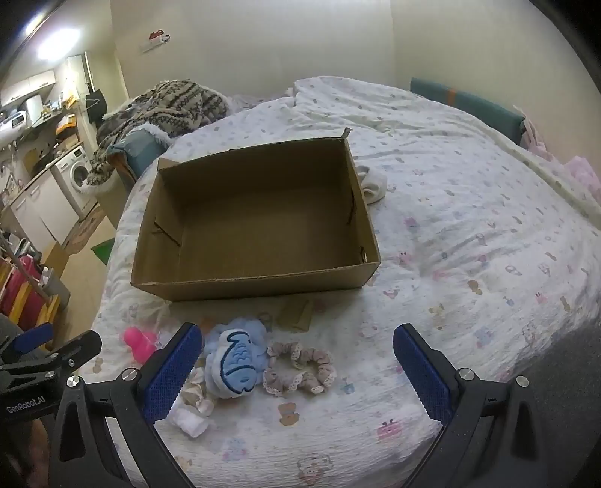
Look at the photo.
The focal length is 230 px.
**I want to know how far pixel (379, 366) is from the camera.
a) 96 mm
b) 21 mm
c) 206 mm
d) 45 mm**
c

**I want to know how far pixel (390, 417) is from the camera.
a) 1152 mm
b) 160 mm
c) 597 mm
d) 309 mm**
b

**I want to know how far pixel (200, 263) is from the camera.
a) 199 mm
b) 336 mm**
b

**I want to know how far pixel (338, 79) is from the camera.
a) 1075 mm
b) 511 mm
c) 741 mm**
a

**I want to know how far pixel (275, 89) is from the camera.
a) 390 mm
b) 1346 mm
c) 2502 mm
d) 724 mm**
b

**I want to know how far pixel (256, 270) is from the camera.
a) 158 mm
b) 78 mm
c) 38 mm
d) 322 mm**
d

